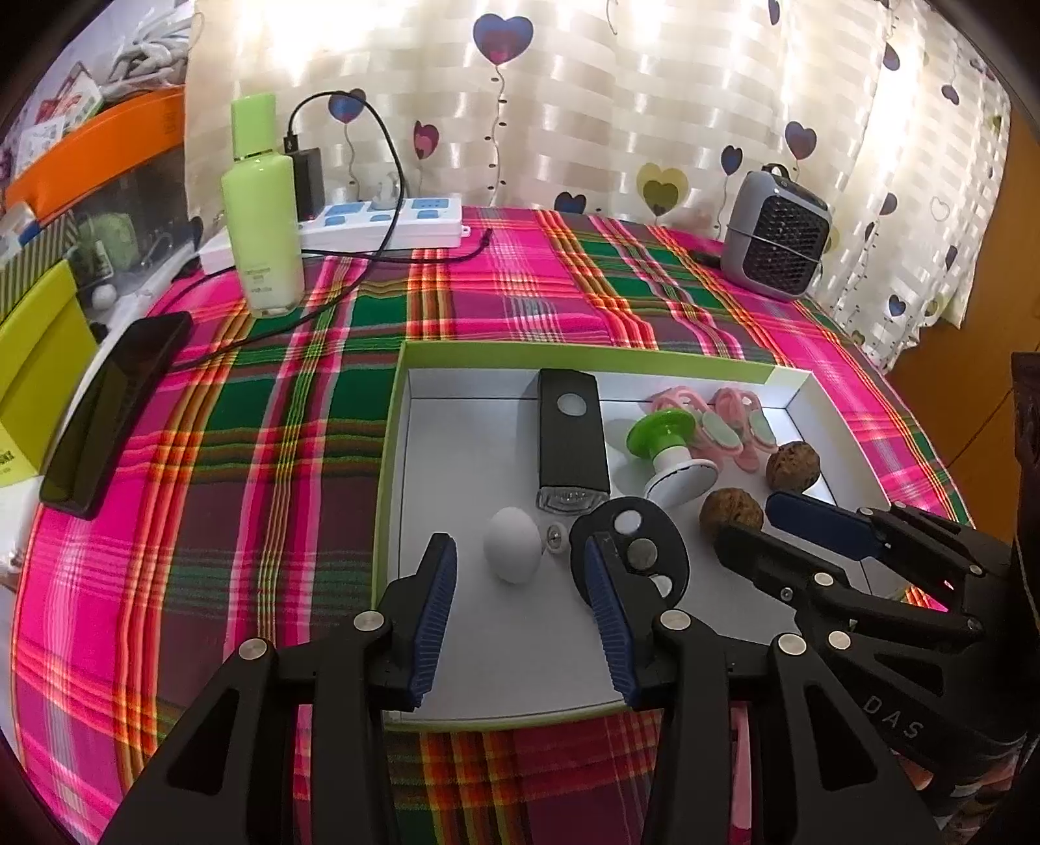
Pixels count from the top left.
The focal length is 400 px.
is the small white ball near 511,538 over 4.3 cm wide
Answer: no
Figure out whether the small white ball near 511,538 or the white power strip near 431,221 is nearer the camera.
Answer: the small white ball
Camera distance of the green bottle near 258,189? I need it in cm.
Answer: 15.8 cm
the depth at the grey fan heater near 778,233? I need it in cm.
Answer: 29.4 cm
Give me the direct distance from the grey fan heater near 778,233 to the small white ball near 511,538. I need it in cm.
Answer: 38.8 cm
